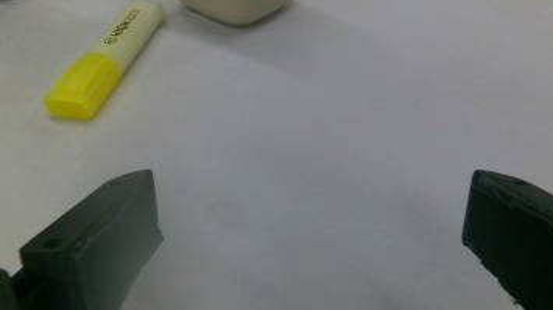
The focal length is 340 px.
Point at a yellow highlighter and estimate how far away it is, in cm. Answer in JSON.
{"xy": [77, 95], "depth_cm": 16.8}
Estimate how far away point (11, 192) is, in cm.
14.4
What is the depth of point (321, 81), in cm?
20.6
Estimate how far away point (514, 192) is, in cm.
7.8
